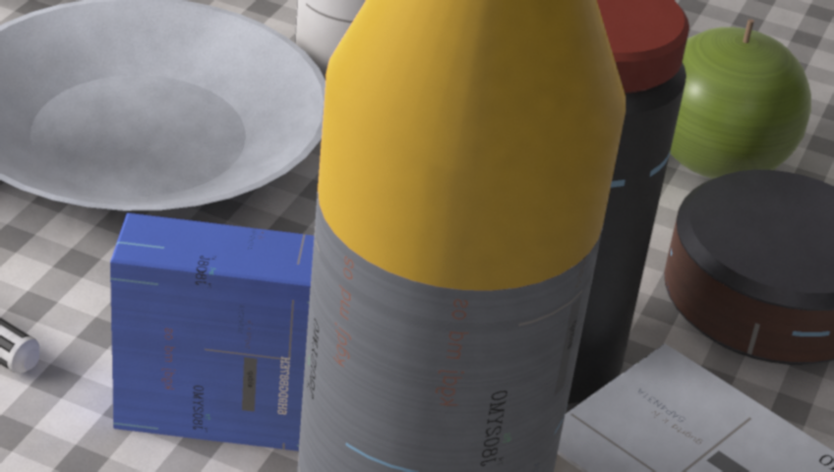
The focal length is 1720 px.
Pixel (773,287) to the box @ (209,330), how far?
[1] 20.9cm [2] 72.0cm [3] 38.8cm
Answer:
[1] 20.9cm
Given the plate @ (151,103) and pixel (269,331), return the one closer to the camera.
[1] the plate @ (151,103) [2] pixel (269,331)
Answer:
[2] pixel (269,331)
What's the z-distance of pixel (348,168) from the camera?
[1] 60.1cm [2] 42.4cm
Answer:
[2] 42.4cm
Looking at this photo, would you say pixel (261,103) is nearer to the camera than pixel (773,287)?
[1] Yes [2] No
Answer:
[2] No
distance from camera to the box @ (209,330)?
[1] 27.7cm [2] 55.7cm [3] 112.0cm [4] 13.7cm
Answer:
[2] 55.7cm
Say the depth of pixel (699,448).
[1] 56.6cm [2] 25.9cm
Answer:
[1] 56.6cm
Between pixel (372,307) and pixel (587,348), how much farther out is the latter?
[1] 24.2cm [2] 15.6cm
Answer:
[2] 15.6cm
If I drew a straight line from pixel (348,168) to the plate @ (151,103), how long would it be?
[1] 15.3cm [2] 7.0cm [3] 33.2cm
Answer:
[3] 33.2cm
